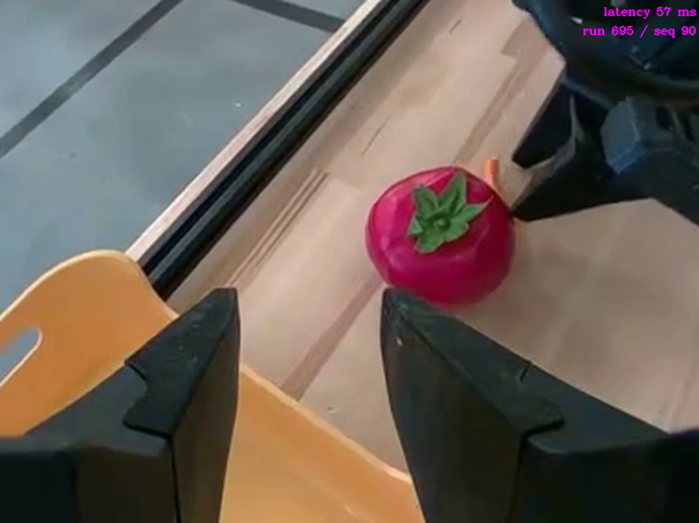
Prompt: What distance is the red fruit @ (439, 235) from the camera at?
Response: Roughly 10.3 inches from the viewpoint.

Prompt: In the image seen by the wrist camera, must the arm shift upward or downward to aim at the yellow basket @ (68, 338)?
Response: Go down to aim at the yellow basket @ (68, 338).

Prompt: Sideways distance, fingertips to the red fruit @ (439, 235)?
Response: 2.6 inches to the right or so.

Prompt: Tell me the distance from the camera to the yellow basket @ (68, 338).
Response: 11.0 inches or so.

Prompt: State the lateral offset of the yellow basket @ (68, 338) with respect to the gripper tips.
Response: Roughly 4.0 inches to the left.

